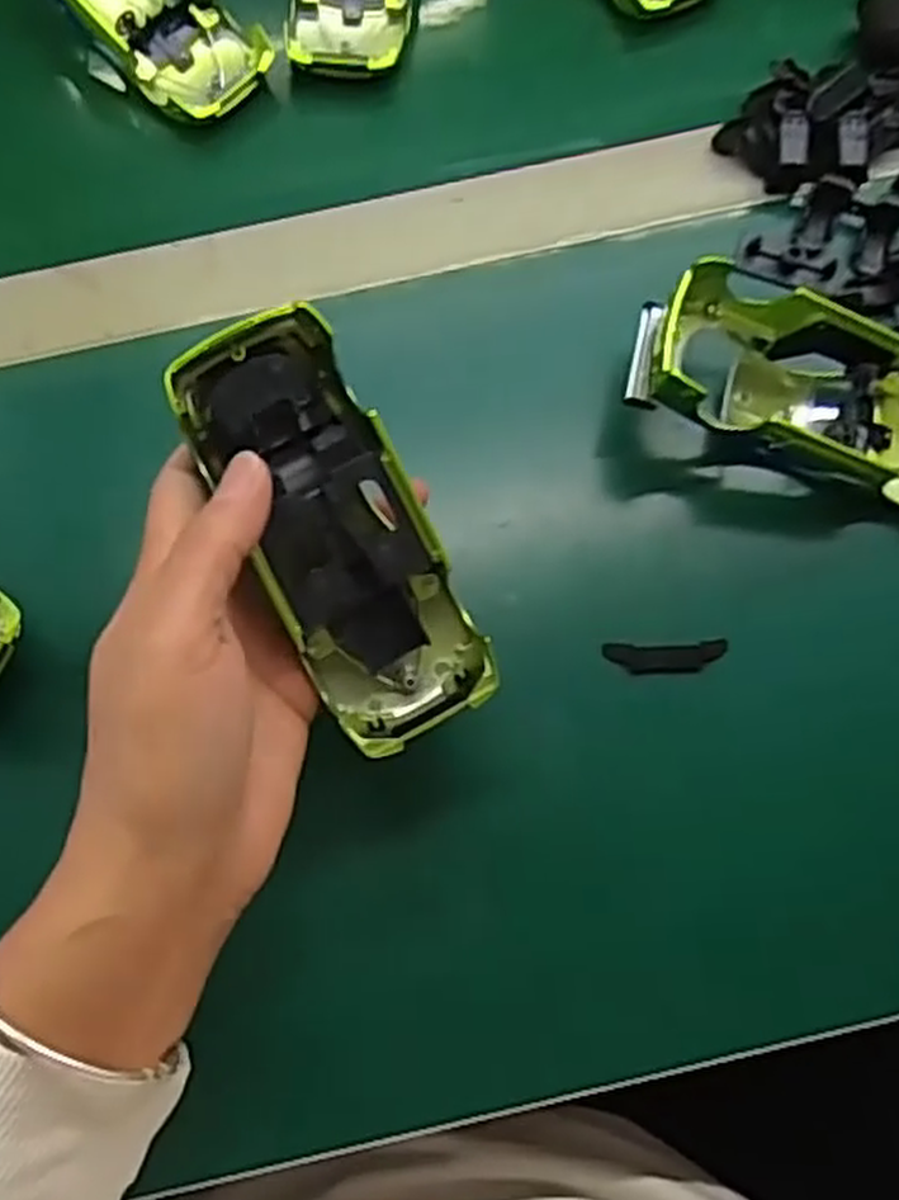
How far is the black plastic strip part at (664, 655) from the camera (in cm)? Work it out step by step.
Edges: (601, 654), (728, 649)
Physical size ≈ 4.5 cm
Apparent size = √((728 − 601)² + (654 − 649)²) = 127 px
Focal length ≈ 980 px
Depth = focal length × physical size ÷ apparent size = 980 × 4.5 ÷ 127 = 34.7 cm
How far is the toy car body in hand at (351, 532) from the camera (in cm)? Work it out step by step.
Edges: (229, 324), (440, 725)
Physical size ≈ 13.8 cm
Apparent size = √((440 − 229)² + (725 − 324)²) = 453 px
Depth = focal length × physical size ÷ apparent size = 980 × 13.8 ÷ 453 = 29.9 cm
